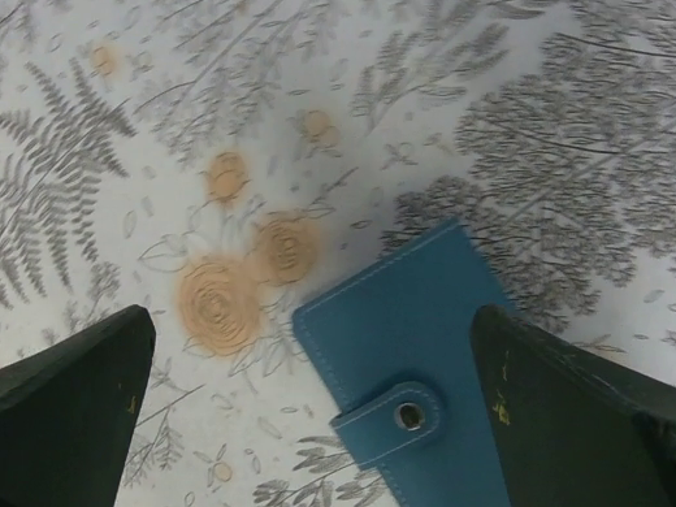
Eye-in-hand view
- The point at (216,446) or the point at (468,120): which one is farther away from the camera?
- the point at (216,446)
- Of the point at (111,229) and the point at (571,154), which has the smaller depth?
- the point at (571,154)
- How far is the point at (31,501) from where the picture was taken in cm?
- 8.6cm
- Tell me if the point at (315,320) is farther away than the point at (0,449).
- yes
- How much is the distance from the point at (571,154) to the point at (315,320) in cm?
- 10.7cm
- Using depth, how far is the point at (31,501) from the point at (216,446) in cm?
- 17.6cm
